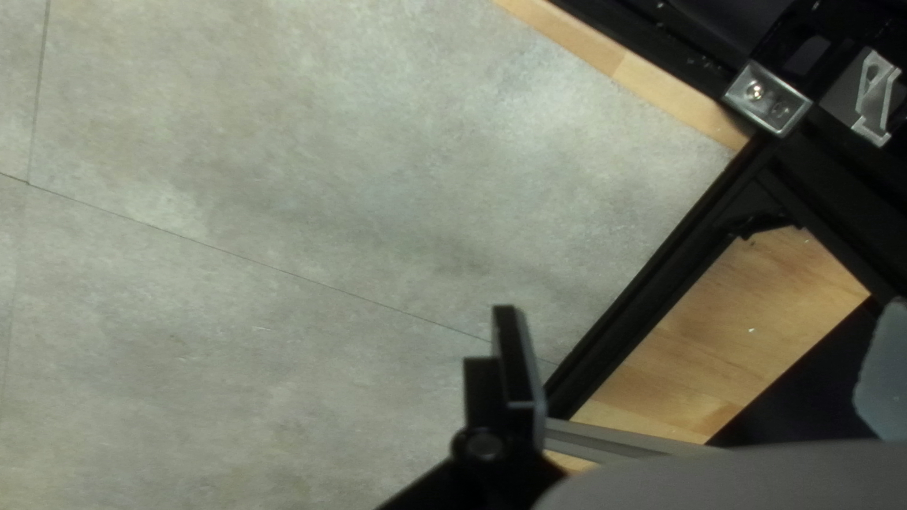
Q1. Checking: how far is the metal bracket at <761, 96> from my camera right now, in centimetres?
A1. 29.2 centimetres

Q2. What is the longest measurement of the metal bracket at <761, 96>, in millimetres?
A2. 36 millimetres

